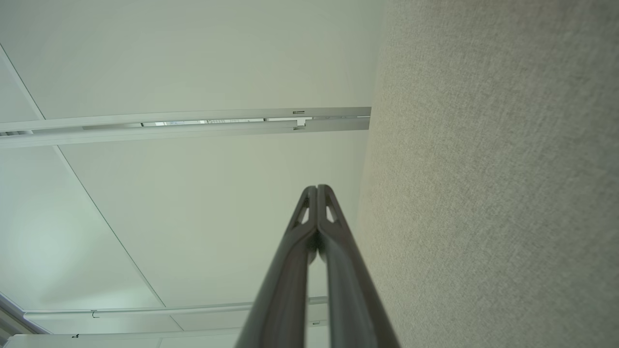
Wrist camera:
Can you tell how far the spot at pixel (243, 112) is from the camera? No need to be exact.

710 mm

How far back from the lens is the spot at pixel (225, 313)? No need to be exact.

1358 mm

How do the spot at pixel (105, 135) and the spot at pixel (519, 77) compare, which is closer to the camera?

the spot at pixel (519, 77)

What's the distance to the spot at pixel (93, 205) from the camera position? No need to be exact.

880 mm

How far does the camera sit from the spot at pixel (442, 234)? No need to be exact.

204 mm

Tell me the distance between the spot at pixel (442, 234) and the spot at pixel (243, 112). No need to be exact.

637 mm

